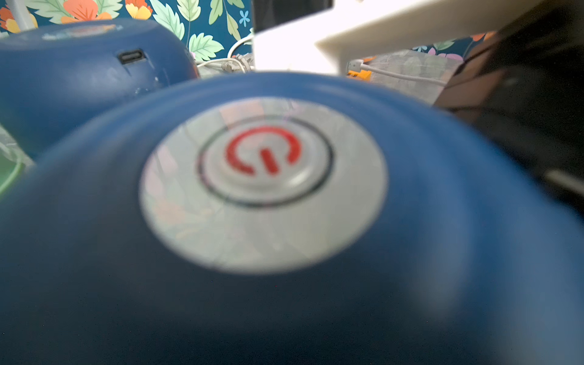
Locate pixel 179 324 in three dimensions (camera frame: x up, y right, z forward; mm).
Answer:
(-15, -11, 23)

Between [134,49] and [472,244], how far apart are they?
11.6 cm

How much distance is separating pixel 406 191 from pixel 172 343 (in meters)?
0.035

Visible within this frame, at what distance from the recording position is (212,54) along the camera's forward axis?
0.446m

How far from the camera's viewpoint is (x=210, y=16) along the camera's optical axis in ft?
1.349

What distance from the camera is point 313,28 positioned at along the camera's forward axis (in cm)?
6.1

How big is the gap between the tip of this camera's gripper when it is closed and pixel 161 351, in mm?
82

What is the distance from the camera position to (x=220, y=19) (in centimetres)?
42.4

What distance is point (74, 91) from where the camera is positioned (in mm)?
75

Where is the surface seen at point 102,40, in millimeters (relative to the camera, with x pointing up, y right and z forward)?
(52, -70, 79)

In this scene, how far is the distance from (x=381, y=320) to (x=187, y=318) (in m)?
0.022

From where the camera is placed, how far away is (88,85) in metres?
0.076

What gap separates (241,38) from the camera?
1.529 feet

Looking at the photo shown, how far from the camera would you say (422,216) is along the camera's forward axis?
0.095 ft

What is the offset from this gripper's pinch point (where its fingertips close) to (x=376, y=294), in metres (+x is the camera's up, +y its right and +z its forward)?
(0.038, 0.011, -0.071)

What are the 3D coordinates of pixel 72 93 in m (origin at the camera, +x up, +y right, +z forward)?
(0.031, -0.077, 0.075)

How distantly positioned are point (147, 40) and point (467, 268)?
11.9 centimetres

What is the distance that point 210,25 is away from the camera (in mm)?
419

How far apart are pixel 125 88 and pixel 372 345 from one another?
0.348 feet
